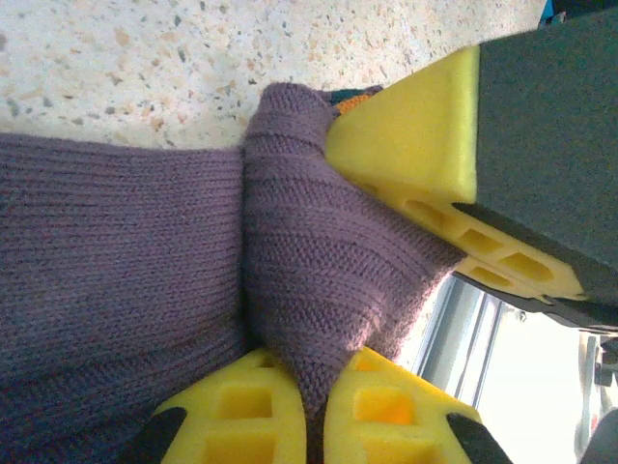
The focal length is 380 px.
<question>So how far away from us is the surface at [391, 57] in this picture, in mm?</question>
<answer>169 mm</answer>
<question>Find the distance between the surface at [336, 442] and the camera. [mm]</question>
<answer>54 mm</answer>
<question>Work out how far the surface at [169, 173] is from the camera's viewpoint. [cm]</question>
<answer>7.9 cm</answer>
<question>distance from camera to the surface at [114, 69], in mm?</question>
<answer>81 mm</answer>
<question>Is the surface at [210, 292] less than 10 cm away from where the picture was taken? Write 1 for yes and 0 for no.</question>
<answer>1</answer>
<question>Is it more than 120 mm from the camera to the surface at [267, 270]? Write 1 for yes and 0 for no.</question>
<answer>0</answer>
